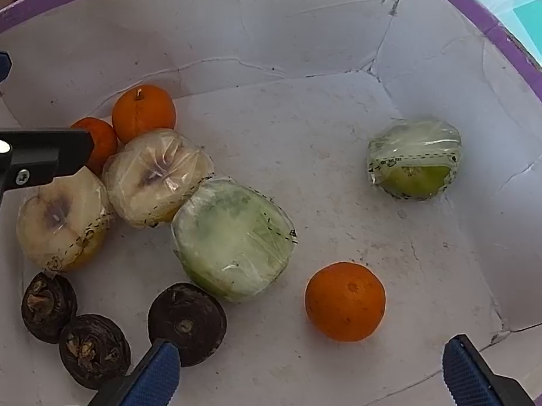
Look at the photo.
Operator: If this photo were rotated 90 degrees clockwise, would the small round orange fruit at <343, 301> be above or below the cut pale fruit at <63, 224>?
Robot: Below
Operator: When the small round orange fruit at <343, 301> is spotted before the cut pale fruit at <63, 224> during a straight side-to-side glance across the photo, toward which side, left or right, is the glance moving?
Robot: Left
